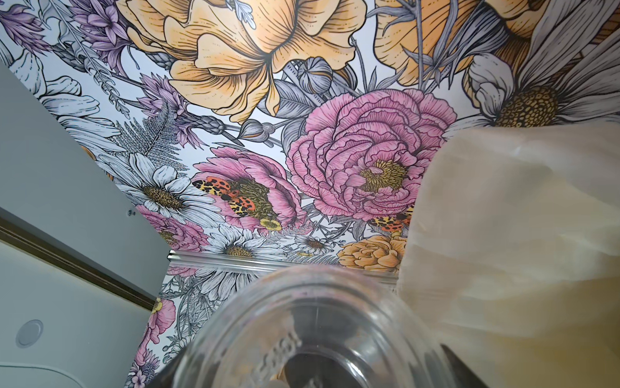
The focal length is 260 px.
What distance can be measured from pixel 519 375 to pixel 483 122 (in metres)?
0.32

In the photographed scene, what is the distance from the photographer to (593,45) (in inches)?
11.96

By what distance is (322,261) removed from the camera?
85.7 cm

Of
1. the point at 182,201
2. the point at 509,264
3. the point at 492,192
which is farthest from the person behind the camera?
the point at 182,201

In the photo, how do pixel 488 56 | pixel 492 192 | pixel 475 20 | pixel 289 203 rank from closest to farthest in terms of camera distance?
pixel 492 192 → pixel 475 20 → pixel 488 56 → pixel 289 203

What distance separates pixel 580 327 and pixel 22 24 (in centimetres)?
78.4

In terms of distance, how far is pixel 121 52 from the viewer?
0.38 m

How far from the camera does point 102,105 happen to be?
0.46 m

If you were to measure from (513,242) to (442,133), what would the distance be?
21.0 centimetres

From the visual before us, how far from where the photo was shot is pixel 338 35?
33.1 centimetres

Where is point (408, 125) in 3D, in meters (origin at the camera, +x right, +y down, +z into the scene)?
(0.158, -0.100, 0.418)

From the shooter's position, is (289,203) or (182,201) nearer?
(289,203)

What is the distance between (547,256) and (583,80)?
0.758ft

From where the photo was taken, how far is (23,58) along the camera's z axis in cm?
41.1

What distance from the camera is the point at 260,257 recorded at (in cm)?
88.3

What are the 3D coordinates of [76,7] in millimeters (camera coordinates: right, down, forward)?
(-297, -220, 346)

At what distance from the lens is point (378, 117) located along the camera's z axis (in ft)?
1.36

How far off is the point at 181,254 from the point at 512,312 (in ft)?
3.08

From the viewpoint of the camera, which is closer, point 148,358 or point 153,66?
point 153,66

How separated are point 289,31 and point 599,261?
42.0cm

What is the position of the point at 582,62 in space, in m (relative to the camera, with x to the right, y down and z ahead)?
(0.331, -0.148, 0.319)

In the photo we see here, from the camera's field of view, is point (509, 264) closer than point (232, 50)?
Yes

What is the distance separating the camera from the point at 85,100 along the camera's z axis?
45.9 cm
